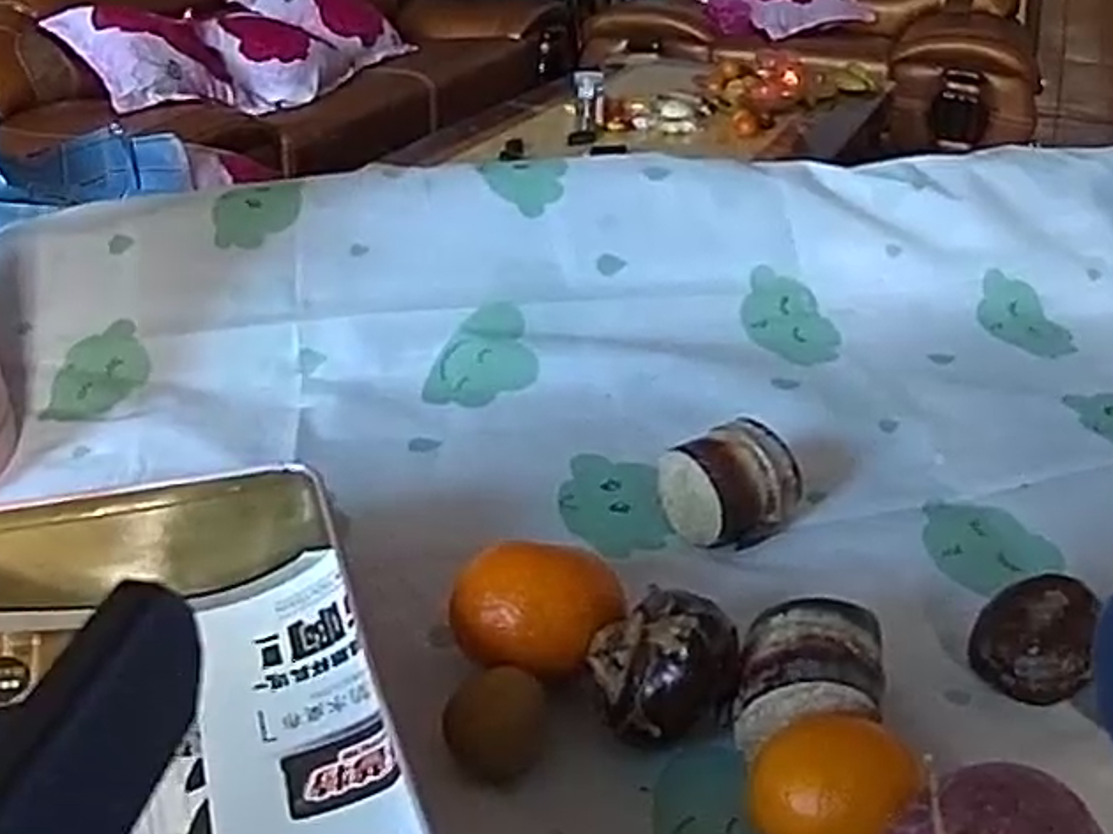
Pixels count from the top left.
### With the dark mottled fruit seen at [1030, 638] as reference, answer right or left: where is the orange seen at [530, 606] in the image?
Left

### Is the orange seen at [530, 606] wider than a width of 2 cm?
Yes

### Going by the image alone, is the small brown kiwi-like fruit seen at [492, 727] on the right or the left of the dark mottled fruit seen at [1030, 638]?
Left

